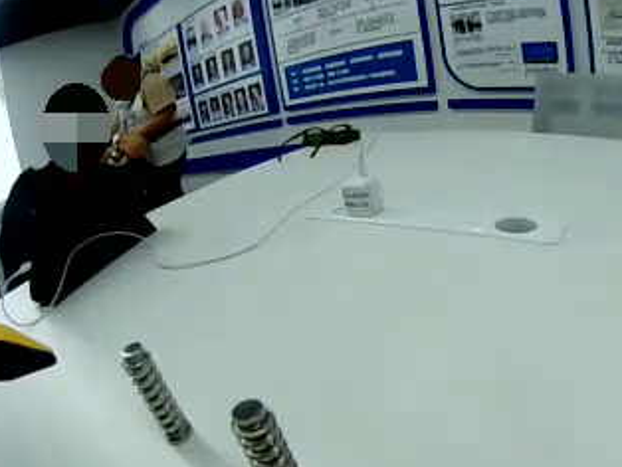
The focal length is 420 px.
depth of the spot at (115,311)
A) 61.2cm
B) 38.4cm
B
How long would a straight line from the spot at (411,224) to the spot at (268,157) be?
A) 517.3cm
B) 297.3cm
B
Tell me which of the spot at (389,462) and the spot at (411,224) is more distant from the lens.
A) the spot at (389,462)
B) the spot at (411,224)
B
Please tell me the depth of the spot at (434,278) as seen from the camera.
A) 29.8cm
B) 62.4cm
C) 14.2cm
A
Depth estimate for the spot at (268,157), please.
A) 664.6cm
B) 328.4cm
B
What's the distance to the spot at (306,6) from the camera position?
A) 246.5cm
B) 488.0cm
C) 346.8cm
A
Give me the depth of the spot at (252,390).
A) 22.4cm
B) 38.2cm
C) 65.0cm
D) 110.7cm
A
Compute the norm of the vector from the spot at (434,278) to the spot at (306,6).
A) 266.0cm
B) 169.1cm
A
